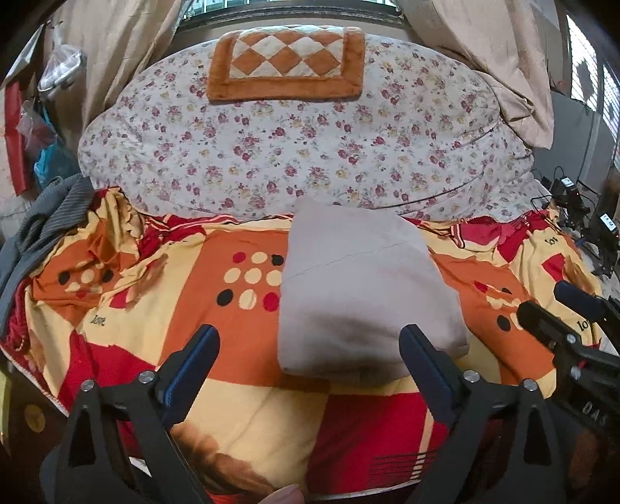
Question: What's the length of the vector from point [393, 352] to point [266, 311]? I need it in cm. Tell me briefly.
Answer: About 18.3 cm, straight-line.

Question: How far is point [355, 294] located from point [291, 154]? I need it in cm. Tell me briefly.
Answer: Estimated: 41.0 cm.

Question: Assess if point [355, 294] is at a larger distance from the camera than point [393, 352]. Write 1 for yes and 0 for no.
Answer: 1

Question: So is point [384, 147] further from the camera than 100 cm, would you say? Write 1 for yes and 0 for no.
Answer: 0

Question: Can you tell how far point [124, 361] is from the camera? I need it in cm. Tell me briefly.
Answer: Somewhere near 23.5 cm.

